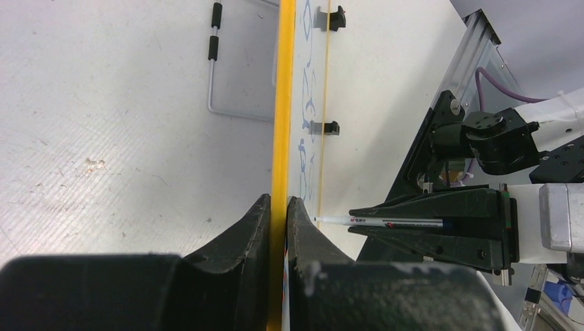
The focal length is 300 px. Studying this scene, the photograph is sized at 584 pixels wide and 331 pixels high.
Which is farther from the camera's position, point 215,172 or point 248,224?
point 215,172

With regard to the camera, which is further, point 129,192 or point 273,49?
point 273,49

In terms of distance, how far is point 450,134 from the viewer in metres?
0.482

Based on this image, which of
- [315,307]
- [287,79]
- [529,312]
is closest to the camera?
[315,307]

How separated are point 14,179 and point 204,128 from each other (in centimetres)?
17.4

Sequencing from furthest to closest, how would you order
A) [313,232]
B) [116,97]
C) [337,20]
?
[337,20], [116,97], [313,232]

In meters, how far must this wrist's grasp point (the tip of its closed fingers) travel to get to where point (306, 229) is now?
0.053

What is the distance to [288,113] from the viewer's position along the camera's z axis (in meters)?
0.120

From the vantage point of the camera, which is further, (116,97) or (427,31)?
(427,31)

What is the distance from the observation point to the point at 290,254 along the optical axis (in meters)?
0.079

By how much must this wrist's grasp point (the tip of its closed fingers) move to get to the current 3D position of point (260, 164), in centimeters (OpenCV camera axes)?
(-3.2, -2.3, 22.2)

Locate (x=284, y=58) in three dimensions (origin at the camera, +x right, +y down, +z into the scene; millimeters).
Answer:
(-3, -44, 120)

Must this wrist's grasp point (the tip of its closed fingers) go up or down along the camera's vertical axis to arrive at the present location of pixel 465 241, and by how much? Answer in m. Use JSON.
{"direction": "down", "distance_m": 0.041}

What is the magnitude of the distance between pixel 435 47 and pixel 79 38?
54.5 cm

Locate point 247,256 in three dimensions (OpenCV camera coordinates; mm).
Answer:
(-11, 22, 76)

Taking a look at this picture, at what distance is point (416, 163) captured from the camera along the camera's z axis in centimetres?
50.0

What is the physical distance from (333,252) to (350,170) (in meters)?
0.370

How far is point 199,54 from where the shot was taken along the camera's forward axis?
33.5 cm

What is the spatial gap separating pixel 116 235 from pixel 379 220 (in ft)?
0.850

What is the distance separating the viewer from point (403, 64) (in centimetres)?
49.9

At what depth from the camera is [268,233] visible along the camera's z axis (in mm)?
111

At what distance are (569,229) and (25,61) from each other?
17.53 inches

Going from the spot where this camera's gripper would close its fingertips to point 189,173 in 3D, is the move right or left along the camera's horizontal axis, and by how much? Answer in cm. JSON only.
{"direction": "left", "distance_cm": 10.7}

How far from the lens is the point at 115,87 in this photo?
295 millimetres

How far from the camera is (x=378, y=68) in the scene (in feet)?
1.544

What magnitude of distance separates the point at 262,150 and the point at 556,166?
1.020 ft

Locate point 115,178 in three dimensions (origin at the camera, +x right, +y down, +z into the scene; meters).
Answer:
(-0.174, 0.009, 0.295)
